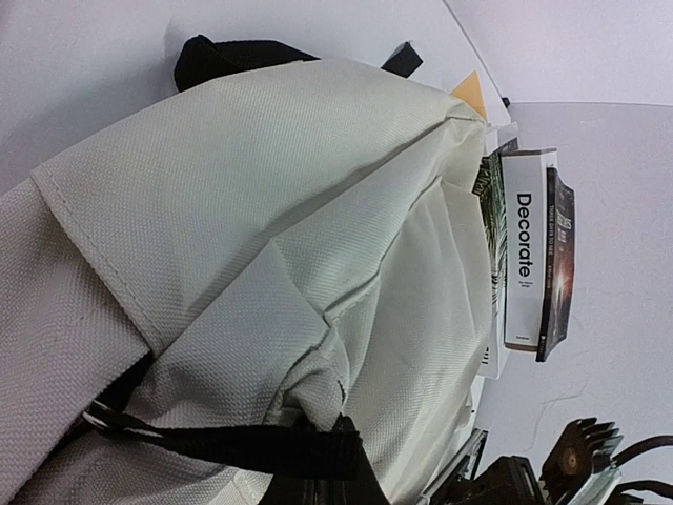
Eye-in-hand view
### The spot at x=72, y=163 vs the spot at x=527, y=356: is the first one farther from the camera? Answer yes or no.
no

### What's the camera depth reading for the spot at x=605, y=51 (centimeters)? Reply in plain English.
I'd say 41.0 centimeters.

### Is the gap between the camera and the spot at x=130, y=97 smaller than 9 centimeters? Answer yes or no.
no

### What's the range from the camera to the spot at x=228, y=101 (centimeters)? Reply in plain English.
Estimated at 9.7 centimeters.

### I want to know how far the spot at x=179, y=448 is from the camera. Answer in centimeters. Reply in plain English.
The spot at x=179, y=448 sits about 6.5 centimeters away.

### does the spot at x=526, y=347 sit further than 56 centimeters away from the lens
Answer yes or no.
no

